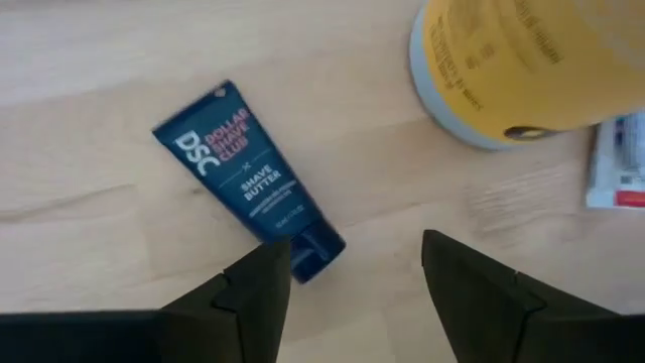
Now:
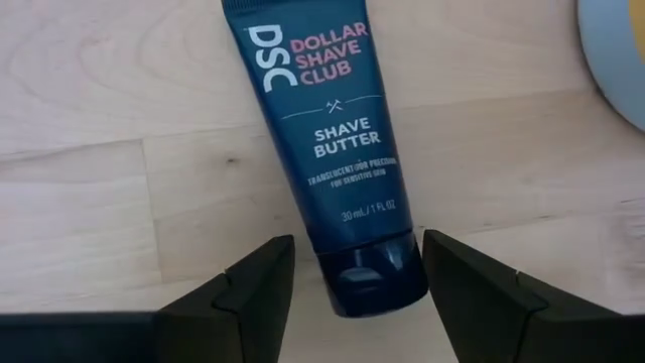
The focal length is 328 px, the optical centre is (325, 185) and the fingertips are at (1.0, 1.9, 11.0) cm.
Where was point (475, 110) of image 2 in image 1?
[345, 142]
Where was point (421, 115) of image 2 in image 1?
[307, 151]
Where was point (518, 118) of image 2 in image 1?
[378, 142]
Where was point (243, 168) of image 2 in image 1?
[204, 196]
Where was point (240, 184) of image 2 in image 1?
[203, 206]
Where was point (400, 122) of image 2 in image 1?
[293, 157]
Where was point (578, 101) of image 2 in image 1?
[422, 126]
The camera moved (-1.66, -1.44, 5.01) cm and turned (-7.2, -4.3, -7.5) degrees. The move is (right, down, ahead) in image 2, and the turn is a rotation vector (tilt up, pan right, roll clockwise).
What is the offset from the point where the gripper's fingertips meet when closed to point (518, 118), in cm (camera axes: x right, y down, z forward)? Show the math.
Same point in image 1: (378, 142)
Lens distortion: small
Corrected for the turn = (378, 142) rotated by (7.2, 4.3, 7.5) degrees = (413, 108)
Shift in x = 413 − 518 = -105 px
Pixels from centre = 413 − 325 = 88 px
Depth = (focal length × move right − pixels from centre × move ahead) / shift = (328 × (-1.66) − 88 × 5.01) / (-105) = (-544.48 − 440.88) / (-105) = -985.36 / (-105) = 9.4 cm
Right of the camera = (x − centre x) × depth / focal length = (518 − 325) × 9.4 / 328 = 5.5 cm
Down from the camera = (y − centre y) × depth / focal length = (118 − 185) × 9.4 / 328 = -1.9 cm
From the fingertips = (right, down, depth) − fingertips = (5.5, -1.9, 9.4) − (1.0, 1.9, 11.0) = (4.5, -3.8, -1.6) cm
Between the fingers? no
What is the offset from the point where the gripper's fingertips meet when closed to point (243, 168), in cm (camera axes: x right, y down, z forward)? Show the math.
Same point in image 1: (204, 196)
Lens distortion: small
Corrected for the turn = (204, 196) rotated by (7.2, 4.3, 7.5) degrees = (233, 141)
Shift in y = 141 − 168 = -27 px
Pixels from centre = 141 − 185 = -44 px
Depth = (focal length × move down − pixels from centre × move ahead) / shift = (328 × (-1.44) − (-44) × 5.01) / (-27) = (-472.32 − (-220.44)) / (-27) = -251.88 / (-27) = 9.3 cm
Right of the camera = (x − centre x) × depth / focal length = (243 − 325) × 9.3 / 328 = -2.3 cm
Down from the camera = (y − centre y) × depth / focal length = (168 − 185) × 9.3 / 328 = -0.5 cm
From the fingertips = (right, down, depth) − fingertips = (-2.3, -0.5, 9.3) − (1.0, 1.9, 11.0) = (-3.3, -2.4, -1.7) cm
Between the fingers? no
